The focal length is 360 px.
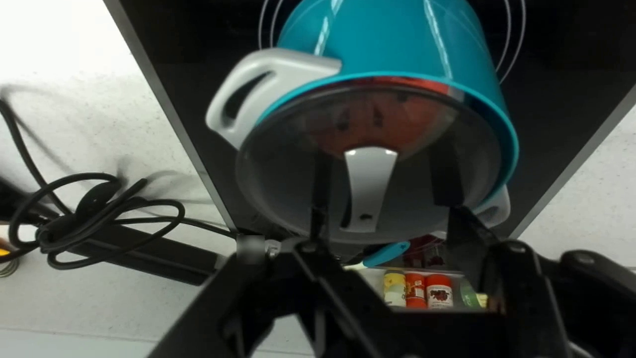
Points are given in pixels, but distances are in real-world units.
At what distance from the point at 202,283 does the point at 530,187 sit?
408 millimetres

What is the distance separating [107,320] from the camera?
501mm

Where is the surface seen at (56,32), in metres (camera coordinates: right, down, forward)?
(-0.159, -0.089, 0.221)

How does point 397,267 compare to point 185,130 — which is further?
point 397,267

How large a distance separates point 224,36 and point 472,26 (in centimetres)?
13.0

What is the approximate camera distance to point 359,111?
0.128 m

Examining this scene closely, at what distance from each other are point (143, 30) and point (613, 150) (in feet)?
1.044

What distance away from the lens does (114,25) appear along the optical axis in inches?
8.32

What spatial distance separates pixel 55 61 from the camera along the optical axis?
0.239 meters

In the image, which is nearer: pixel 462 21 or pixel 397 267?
pixel 462 21

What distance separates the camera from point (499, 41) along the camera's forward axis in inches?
7.62

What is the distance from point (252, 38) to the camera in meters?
0.204

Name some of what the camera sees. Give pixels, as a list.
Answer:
- black cable (58, 230)

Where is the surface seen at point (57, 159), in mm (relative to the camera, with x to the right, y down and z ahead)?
(-240, -19, 334)

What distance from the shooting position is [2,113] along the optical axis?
0.279 m

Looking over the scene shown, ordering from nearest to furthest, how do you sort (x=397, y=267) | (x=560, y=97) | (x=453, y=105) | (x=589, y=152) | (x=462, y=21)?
(x=453, y=105)
(x=462, y=21)
(x=560, y=97)
(x=589, y=152)
(x=397, y=267)

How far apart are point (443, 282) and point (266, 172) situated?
383 millimetres

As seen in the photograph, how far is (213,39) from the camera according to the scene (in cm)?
20.8
